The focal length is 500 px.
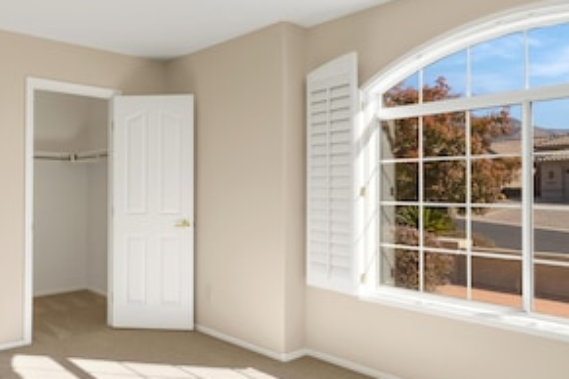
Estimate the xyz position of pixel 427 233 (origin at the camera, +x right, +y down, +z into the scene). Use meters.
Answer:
(0.97, 0.31, 3.68)

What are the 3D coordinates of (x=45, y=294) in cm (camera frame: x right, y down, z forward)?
(-292, 127, 582)

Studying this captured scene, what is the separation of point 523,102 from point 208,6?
217 centimetres

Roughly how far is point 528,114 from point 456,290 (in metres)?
1.22

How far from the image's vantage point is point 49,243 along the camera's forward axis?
5926mm

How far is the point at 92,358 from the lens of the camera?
3.78m

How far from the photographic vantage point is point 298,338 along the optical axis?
4.11 metres

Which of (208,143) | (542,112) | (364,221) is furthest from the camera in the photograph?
(208,143)

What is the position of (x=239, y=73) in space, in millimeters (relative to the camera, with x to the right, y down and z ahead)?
(-419, -1010, 4364)

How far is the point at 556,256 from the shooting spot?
3127 mm

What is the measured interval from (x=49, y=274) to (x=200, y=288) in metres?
2.42

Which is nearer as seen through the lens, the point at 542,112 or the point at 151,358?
the point at 542,112

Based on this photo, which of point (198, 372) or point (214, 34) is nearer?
point (198, 372)

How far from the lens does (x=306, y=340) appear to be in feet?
13.6

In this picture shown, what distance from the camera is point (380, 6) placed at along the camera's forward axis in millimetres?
3740

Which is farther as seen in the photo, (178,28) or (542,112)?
(178,28)

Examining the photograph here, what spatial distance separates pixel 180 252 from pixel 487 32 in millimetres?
3080

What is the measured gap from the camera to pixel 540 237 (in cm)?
317

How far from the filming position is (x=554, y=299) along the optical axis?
3.14m

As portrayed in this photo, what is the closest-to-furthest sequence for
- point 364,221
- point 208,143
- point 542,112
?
1. point 542,112
2. point 364,221
3. point 208,143

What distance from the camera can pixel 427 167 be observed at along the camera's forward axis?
12.0ft

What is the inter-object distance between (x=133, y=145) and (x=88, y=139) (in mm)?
1913

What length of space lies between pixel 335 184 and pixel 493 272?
47.9 inches
